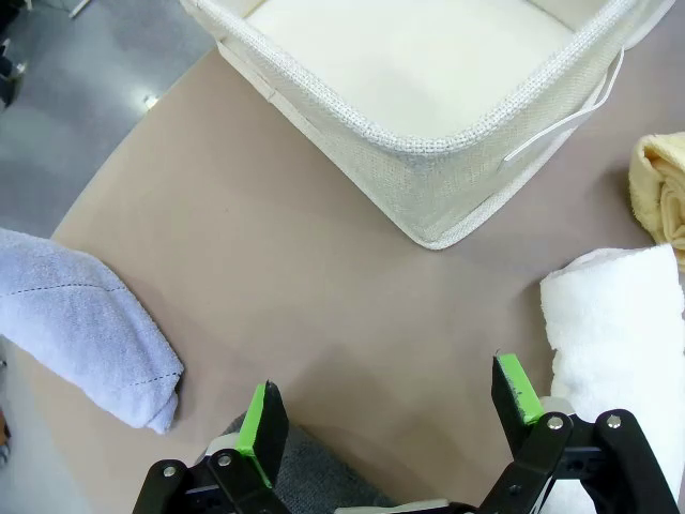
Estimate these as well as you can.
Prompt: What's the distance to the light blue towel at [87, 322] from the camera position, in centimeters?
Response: approximately 22.9 cm

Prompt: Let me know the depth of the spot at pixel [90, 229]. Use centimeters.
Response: approximately 31.9 cm

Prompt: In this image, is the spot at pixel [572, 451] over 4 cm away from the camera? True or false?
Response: true

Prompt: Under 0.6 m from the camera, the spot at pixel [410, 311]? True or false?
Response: true

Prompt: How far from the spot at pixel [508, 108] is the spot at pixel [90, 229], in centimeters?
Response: approximately 36.2 cm

